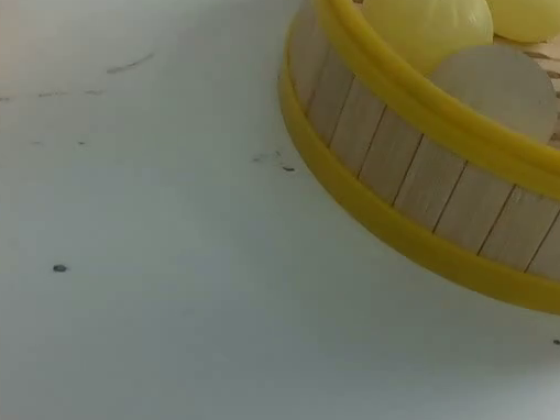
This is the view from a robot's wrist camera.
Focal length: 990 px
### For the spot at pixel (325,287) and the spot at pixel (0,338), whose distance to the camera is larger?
the spot at pixel (325,287)

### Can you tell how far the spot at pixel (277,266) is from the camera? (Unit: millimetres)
~351 mm

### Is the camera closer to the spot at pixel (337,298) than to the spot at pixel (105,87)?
yes

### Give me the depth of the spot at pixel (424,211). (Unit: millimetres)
~357 mm

